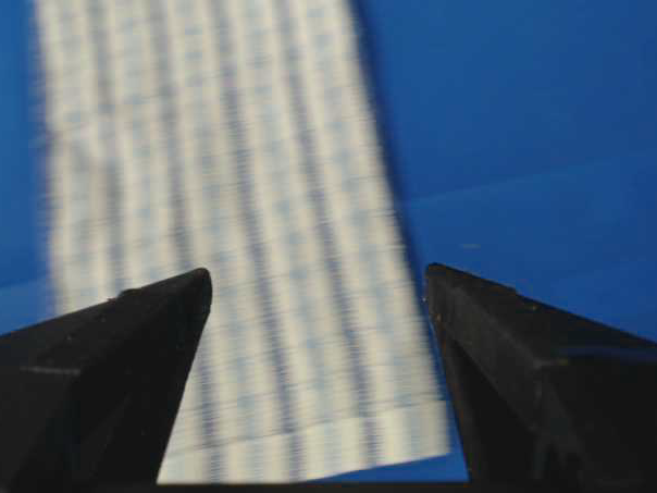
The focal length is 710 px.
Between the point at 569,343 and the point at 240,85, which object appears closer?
the point at 569,343

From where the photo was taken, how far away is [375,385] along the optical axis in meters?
0.24

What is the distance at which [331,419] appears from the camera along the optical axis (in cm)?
24.0

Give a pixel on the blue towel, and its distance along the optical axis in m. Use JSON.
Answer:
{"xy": [227, 200], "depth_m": 0.272}

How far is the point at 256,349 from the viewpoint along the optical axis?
0.25 metres

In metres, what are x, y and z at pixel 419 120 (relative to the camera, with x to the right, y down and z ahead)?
(0.035, -0.049, 0.273)

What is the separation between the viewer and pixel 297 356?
0.25m

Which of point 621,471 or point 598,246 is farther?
point 598,246

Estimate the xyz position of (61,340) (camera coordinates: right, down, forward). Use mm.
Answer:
(-36, 13, 95)

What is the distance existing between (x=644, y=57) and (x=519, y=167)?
0.07m

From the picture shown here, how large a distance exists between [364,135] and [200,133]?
0.215 ft

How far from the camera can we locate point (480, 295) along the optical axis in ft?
0.40

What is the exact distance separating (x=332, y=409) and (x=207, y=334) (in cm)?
5.4

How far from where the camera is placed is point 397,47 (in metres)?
0.28

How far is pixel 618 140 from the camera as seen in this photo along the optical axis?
259 mm

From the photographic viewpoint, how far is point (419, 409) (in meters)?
0.24

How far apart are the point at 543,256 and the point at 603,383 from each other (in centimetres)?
17.1
